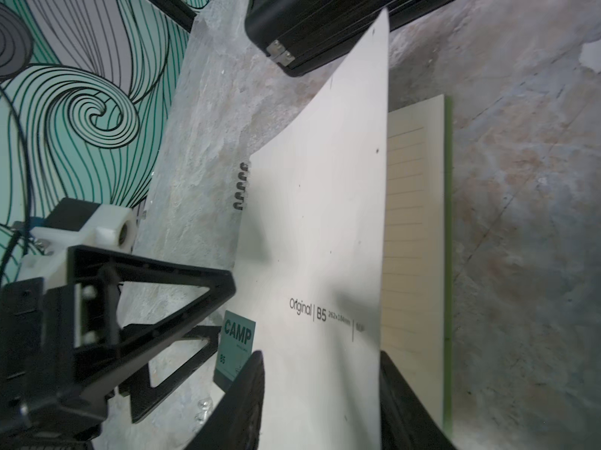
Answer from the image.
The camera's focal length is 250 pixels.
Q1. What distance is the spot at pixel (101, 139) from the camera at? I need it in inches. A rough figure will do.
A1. 19 in

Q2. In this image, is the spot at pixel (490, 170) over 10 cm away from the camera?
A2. yes

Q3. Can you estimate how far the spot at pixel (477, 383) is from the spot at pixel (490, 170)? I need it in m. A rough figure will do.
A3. 0.10 m

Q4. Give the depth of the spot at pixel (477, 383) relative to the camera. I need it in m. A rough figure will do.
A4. 0.11 m

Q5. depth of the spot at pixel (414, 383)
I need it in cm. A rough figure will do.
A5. 13 cm

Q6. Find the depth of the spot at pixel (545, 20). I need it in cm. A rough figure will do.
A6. 12 cm

